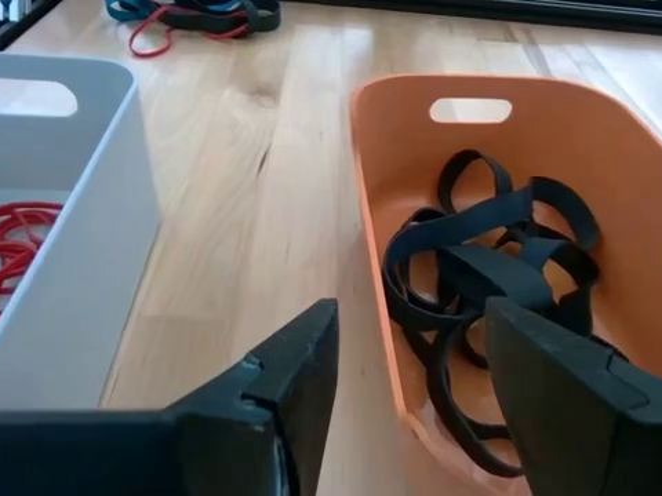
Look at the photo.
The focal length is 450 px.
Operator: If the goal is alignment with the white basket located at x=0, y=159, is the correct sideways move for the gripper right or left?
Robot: left
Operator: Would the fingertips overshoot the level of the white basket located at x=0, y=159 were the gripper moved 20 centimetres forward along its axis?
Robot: yes
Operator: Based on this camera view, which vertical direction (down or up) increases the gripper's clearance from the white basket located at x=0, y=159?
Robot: down
